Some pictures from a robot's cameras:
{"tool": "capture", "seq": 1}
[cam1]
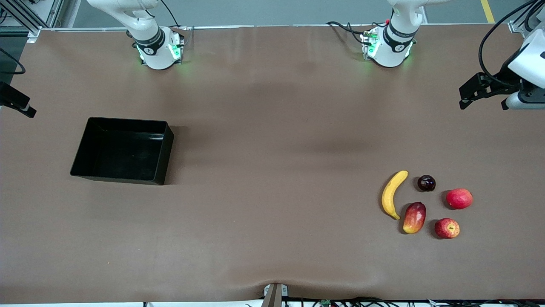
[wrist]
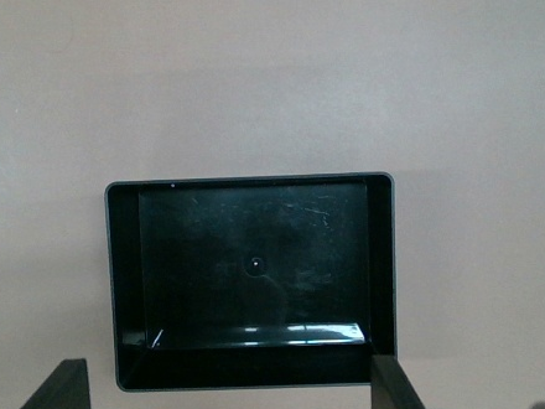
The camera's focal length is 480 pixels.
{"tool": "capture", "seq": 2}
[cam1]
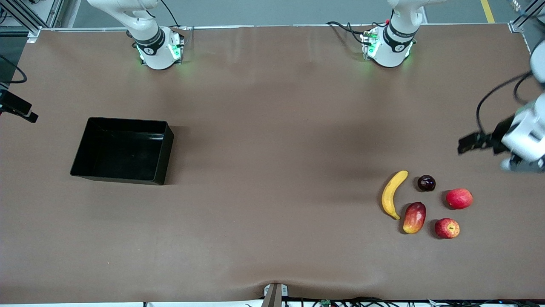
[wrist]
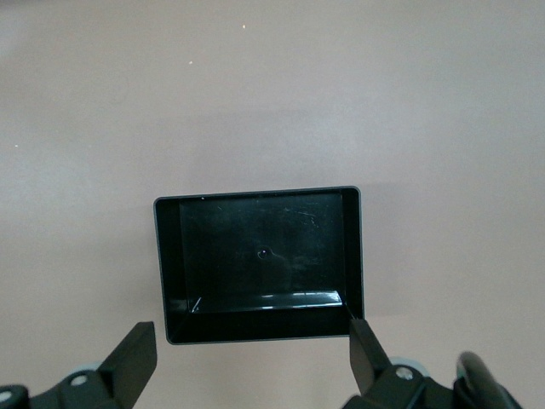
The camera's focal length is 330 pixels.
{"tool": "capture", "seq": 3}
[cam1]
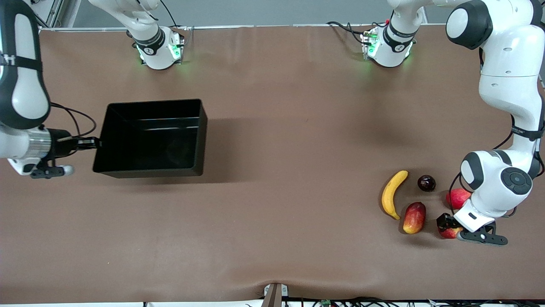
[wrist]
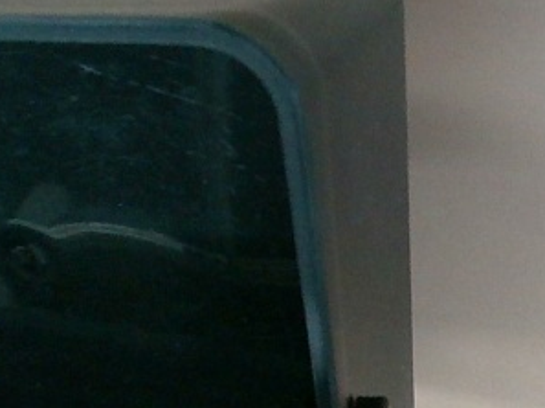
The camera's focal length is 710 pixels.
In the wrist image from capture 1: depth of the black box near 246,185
0.606 m
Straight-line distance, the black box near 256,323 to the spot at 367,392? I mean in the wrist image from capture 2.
0.492 m
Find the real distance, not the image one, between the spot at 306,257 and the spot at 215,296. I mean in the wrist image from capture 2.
0.189 m
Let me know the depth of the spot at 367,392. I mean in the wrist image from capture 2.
0.095 m
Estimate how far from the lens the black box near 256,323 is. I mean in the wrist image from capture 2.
0.561 m
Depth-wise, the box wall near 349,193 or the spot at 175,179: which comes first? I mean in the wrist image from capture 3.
The box wall near 349,193
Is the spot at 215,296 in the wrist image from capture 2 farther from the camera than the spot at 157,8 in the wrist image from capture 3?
Yes
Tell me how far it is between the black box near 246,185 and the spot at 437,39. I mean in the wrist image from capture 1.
0.308 m
